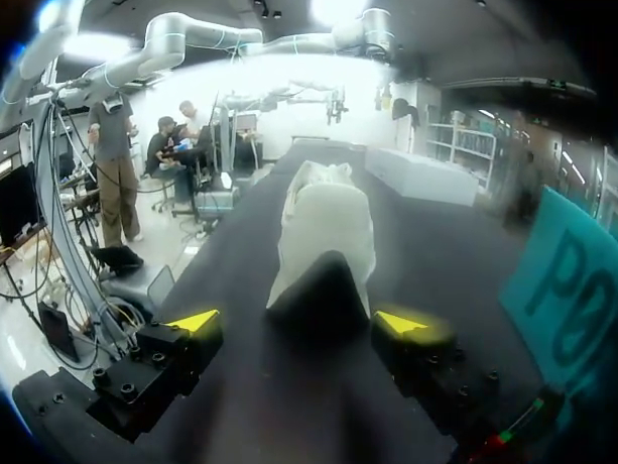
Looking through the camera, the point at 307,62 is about 3.39 m away.
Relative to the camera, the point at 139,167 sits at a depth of 3.50 m.
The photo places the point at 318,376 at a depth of 0.13 m.
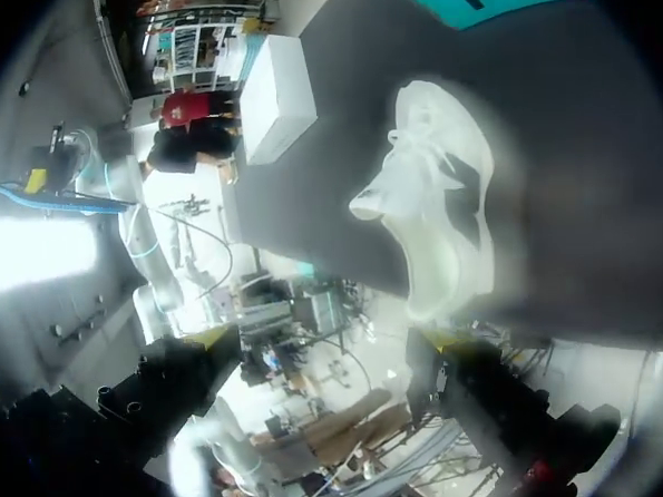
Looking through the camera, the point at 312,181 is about 0.60 m away.
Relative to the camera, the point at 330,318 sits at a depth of 2.10 m.
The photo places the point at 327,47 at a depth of 0.39 m.
